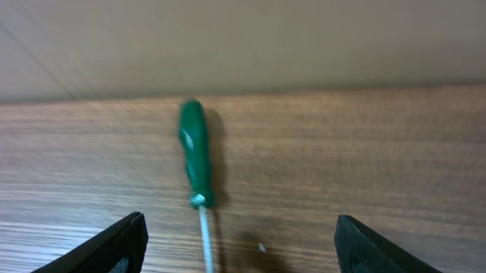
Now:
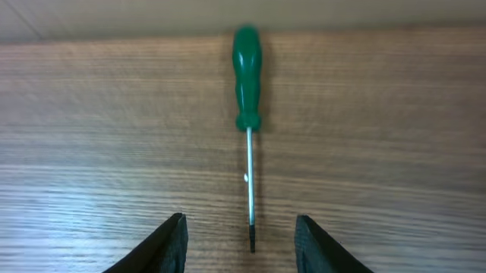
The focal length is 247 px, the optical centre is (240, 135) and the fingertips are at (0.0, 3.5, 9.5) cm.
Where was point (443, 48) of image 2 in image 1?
[471, 107]
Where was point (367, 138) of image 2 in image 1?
[395, 205]
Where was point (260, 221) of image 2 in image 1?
out of view
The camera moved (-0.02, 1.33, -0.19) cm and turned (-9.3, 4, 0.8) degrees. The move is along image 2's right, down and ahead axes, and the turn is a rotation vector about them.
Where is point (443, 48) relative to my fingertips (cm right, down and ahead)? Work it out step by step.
Same point in image 1: (471, 107)
Lens distortion: small, but the shift is too small to rely on once the turn is undone
Estimated depth ≈ 17.2 cm
Right of the camera ≈ 14.3 cm
Down from the camera ≈ -6.2 cm
From the fingertips = (right, down, depth) - fingertips = (14.3, -6.2, 17.2) - (0.0, 3.5, 9.5) = (14.3, -9.7, 7.7) cm
Is that point where the fingertips would close? no
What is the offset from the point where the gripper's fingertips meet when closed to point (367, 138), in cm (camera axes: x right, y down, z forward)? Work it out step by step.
Same point in image 1: (395, 205)
Lens distortion: small, but the shift is too small to rely on once the turn is undone
Estimated depth ≈ 14.6 cm
Right of the camera = (x - centre x) * depth / focal length = (367 - 240) * 14.6 / 247 = 7.5 cm
Down from the camera = (y - centre y) * depth / focal length = (138 - 135) * 14.6 / 247 = 0.2 cm
From the fingertips = (right, down, depth) - fingertips = (7.5, 0.2, 14.6) - (0.0, 3.5, 9.5) = (7.5, -3.3, 5.1) cm
Is that point where the fingertips would close? no
